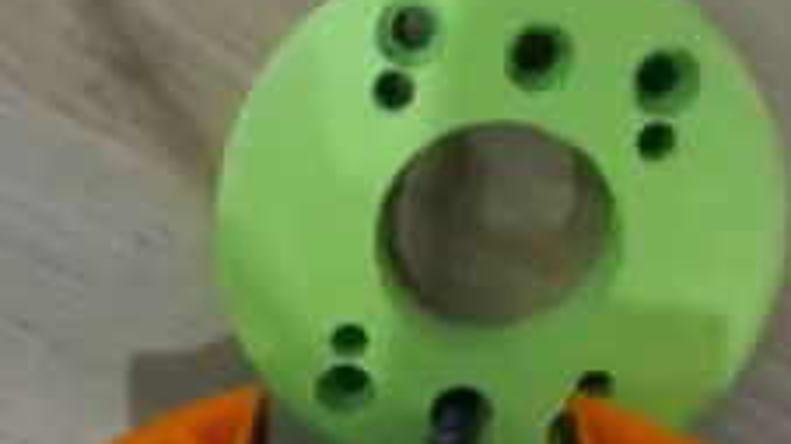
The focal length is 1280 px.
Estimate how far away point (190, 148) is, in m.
0.216
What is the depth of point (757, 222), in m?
0.195
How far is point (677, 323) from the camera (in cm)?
20.1
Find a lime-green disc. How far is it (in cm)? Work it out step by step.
Position in the image: (484, 33)
Opposite edges: (239, 337), (755, 86)
Size in pixels = √((755 - 239)² + (337 - 86)²) = 574 px
Actual size ≈ 8.8 cm
Depth = focal length × actual size / size in pixels = 1280 × 8.8 / 574 = 19.6 cm
